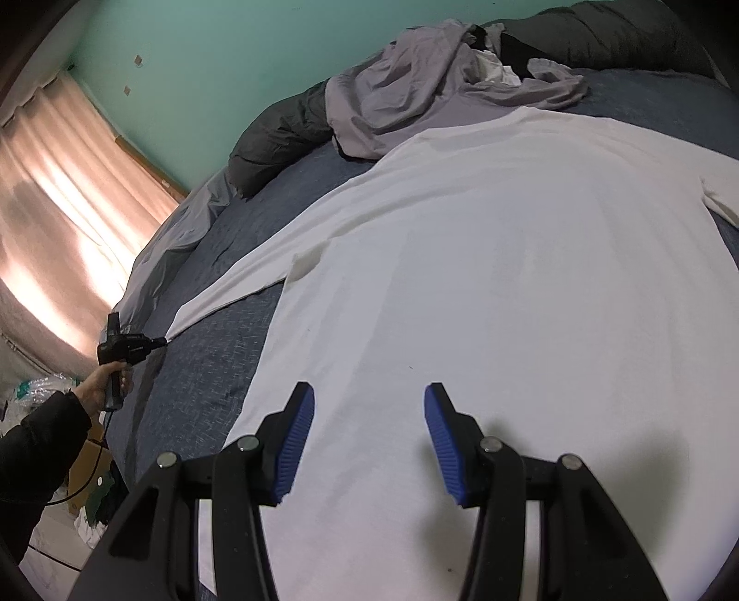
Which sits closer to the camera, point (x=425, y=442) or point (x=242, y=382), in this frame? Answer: Point (x=425, y=442).
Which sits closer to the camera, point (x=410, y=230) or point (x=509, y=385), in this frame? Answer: Point (x=509, y=385).
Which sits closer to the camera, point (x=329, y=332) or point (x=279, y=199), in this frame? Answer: Point (x=329, y=332).
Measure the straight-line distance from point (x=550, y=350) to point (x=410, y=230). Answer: About 181 millimetres.
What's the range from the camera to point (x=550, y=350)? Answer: About 143 millimetres.
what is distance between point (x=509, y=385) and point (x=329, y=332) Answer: About 161 millimetres.
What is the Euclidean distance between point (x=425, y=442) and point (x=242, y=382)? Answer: About 230 millimetres.
